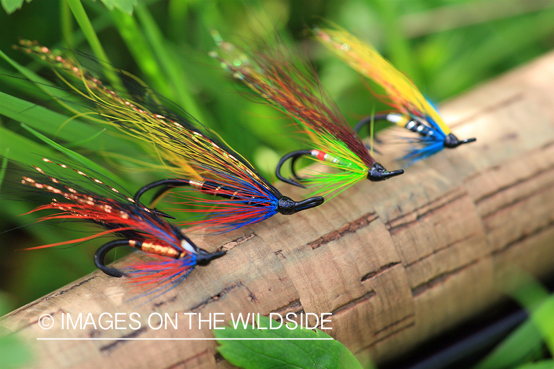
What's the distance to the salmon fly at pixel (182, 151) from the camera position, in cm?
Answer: 7.8 centimeters
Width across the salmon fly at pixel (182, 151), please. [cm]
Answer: 1.4 centimeters
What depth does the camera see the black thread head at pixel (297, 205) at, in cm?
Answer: 7.7 centimeters
